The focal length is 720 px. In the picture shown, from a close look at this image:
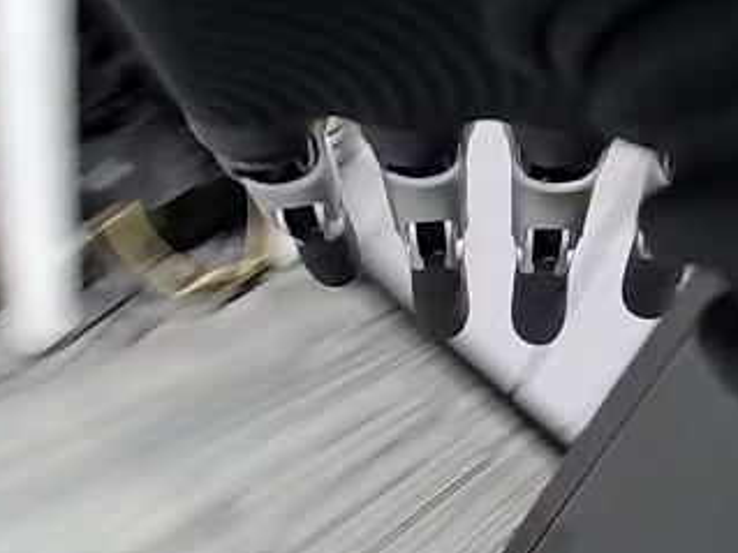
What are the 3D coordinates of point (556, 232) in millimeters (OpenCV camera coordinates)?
(38, -9, 147)

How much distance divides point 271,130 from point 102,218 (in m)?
0.852

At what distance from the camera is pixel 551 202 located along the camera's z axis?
0.137 m

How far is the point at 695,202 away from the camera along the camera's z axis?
0.210ft

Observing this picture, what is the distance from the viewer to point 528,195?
0.455 feet

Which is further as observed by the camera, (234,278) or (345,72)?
(234,278)

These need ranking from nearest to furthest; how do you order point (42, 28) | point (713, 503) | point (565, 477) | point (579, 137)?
point (579, 137), point (713, 503), point (565, 477), point (42, 28)

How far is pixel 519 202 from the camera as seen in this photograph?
14.4cm

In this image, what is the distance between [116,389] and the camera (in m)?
0.791

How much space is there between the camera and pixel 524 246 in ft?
0.506

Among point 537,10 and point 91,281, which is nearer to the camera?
point 537,10

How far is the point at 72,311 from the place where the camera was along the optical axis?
83.4 centimetres

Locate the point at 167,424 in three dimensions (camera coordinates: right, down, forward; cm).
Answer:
(-20.5, 15.6, 77.1)

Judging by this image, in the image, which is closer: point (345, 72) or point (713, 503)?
point (345, 72)

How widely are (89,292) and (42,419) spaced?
17.4cm

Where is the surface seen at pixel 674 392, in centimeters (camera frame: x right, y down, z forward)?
(15.1, 5.6, 33.4)

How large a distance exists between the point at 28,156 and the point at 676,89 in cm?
76.4

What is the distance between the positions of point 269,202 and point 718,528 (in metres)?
0.303

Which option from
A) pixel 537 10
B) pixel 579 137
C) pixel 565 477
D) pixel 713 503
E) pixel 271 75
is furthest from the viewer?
pixel 565 477

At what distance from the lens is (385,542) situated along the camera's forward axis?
0.719 metres

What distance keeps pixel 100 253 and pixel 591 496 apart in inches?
27.77

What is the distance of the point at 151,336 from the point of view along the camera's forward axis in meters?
0.858

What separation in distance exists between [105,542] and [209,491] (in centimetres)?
10.1
